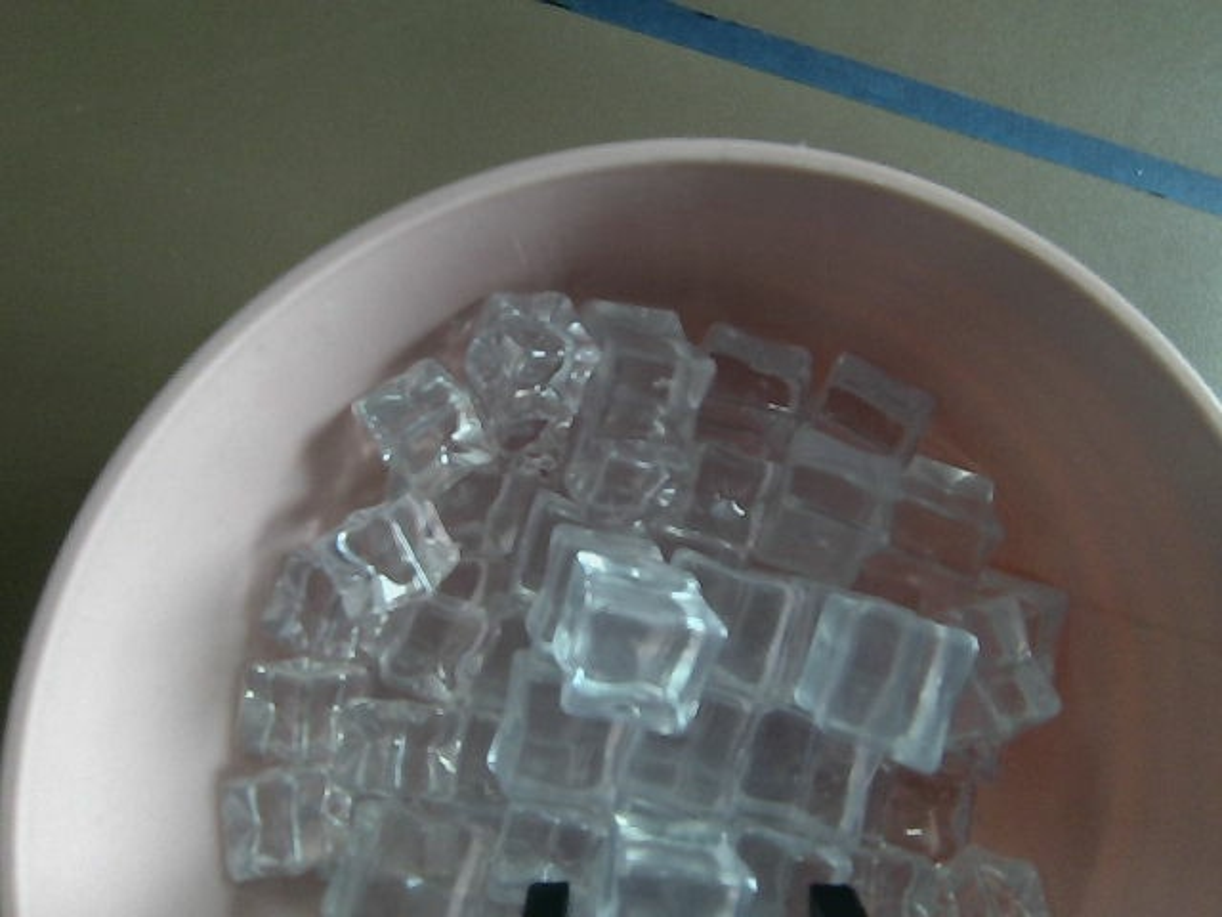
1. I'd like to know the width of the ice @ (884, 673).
Roughly 0.027 m.
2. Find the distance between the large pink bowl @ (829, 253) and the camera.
Roughly 0.154 m.
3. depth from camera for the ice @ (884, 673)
Roughly 0.148 m.
